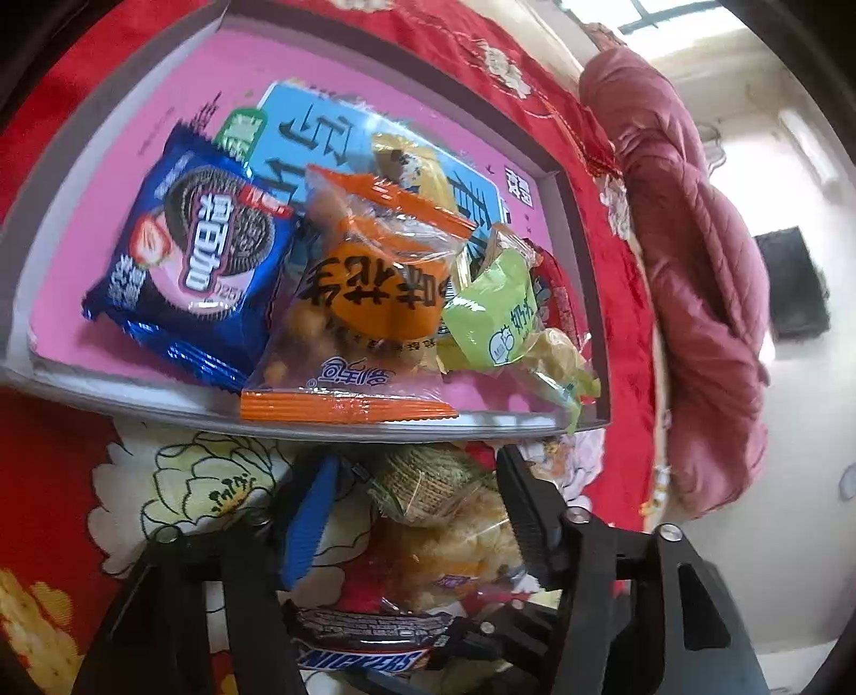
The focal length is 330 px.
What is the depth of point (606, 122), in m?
0.478
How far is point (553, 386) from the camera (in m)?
0.148
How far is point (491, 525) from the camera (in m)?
0.109
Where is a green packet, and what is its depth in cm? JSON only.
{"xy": [491, 315], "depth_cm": 13.4}
